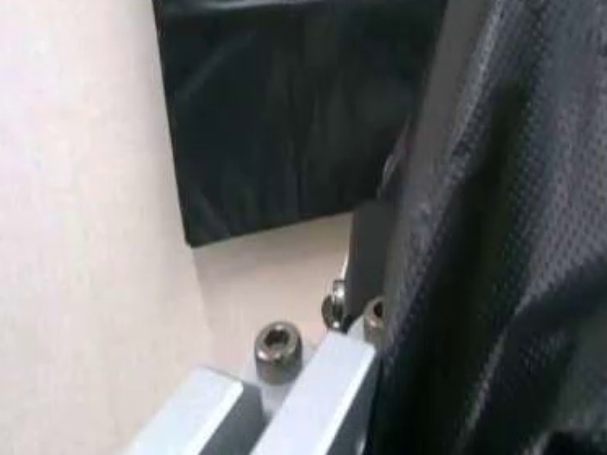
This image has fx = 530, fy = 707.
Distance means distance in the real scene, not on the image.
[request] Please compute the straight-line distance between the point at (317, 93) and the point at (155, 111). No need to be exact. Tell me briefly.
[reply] That's roughly 11 cm.
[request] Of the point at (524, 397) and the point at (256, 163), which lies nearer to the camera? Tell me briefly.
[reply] The point at (524, 397), it seems.
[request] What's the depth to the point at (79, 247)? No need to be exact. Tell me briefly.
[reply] It's 40 cm away.
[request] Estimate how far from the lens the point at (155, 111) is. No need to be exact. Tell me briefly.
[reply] About 39 cm.
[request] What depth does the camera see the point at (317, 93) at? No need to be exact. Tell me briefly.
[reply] It's about 38 cm away.
